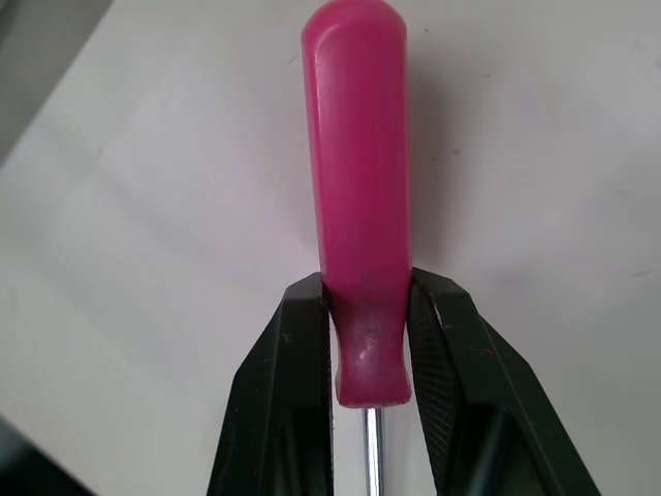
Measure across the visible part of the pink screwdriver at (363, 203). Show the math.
True span ~ 1.9 cm
Opposite edges: (315, 204), (408, 203)
Span in the image = sqrt((408 - 315)**2 + (204 - 203)**2) = 93 px
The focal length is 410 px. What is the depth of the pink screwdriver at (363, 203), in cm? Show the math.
Depth = focal length * true span / span in the image = 410 * 1.9 / 93 = 8.4 cm
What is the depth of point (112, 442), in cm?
13.1
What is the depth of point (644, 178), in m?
0.10
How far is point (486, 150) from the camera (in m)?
0.10
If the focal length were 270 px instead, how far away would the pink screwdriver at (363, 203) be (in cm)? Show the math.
Depth = focal length * true span / span in the image = 270 * 1.9 / 93 = 5.5 cm
